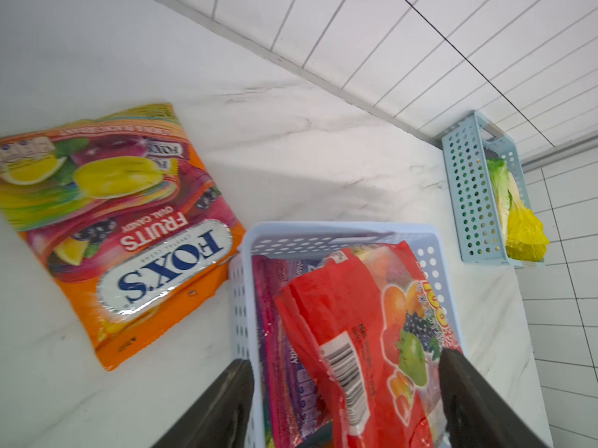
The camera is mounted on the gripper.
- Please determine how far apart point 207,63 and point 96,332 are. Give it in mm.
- 265 millimetres.
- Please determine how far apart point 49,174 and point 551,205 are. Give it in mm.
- 856 millimetres.
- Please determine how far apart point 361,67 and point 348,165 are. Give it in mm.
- 138 millimetres.
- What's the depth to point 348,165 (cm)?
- 38 centimetres.
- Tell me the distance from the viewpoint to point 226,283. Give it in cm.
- 25 centimetres.
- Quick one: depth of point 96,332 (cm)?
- 19 centimetres.
